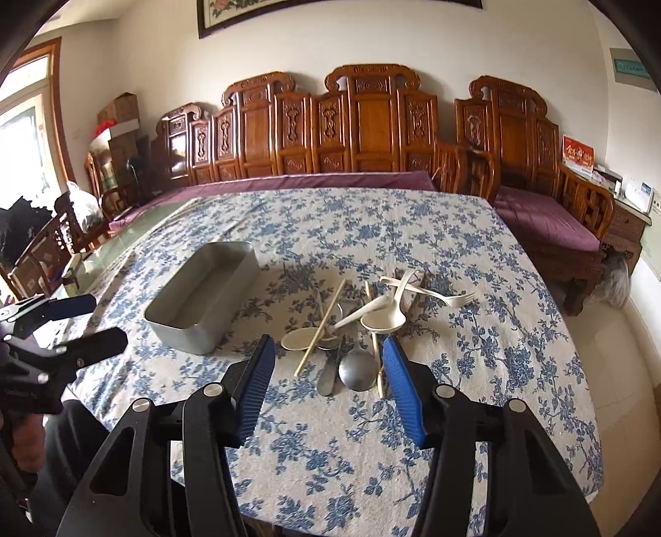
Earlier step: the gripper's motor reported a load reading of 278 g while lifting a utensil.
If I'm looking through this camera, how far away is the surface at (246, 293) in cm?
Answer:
40.1 centimeters.
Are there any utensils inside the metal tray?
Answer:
No, the tray is empty.
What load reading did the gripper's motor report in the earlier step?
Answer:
278 g
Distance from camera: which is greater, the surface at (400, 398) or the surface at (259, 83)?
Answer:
The surface at (259, 83).
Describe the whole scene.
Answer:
A table covered with a blue and white floral cloth stands in a room with carved wooden seating along the wall. On it are an empty grey tray and a loose pile of spoons, a fork and chopsticks. Black grippers reach in from the bottom and left, and bright light comes through a doorway on the left.
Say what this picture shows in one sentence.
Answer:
A pair of black gripper jaws with blue pads reaches toward a pile of utensils on a table with a floral cloth, next to an empty metal tray.
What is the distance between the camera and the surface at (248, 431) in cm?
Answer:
7.3 centimeters.
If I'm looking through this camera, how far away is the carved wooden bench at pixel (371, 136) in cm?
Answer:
121.2 centimeters.
